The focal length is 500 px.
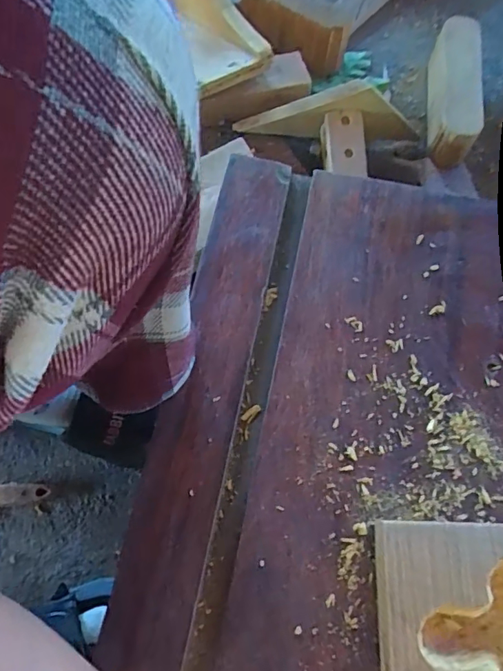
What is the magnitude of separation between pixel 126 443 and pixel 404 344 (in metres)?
0.265

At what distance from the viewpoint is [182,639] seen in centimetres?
30.7

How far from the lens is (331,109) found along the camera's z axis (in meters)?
0.571

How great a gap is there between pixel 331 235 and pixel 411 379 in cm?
13.1

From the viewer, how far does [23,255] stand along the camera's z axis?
0.357 ft

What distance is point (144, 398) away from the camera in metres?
0.327

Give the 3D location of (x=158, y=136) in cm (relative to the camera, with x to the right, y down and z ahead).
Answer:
(-2.1, -4.5, 11.3)

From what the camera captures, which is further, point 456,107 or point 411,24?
point 411,24

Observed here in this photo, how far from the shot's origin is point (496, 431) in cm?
35.3

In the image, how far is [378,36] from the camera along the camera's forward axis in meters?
0.720

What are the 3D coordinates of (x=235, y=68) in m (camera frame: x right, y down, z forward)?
(-0.019, -0.320, 0.596)

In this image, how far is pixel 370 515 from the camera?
0.332 m

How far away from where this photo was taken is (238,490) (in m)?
0.345

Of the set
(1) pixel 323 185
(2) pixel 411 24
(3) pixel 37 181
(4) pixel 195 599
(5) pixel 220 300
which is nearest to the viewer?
(3) pixel 37 181

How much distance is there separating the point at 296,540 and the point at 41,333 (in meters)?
0.256

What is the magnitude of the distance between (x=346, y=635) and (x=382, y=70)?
69.5 cm

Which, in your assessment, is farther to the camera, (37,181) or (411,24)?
(411,24)

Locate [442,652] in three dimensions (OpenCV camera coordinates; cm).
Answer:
(11.4, 19.1, 29.9)

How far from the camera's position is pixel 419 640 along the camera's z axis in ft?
0.953

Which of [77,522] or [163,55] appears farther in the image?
[77,522]

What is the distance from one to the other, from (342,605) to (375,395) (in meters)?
0.138

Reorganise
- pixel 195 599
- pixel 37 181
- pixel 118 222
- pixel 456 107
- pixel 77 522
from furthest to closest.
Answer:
pixel 456 107 → pixel 77 522 → pixel 195 599 → pixel 118 222 → pixel 37 181

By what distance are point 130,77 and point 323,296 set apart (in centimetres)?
29.4
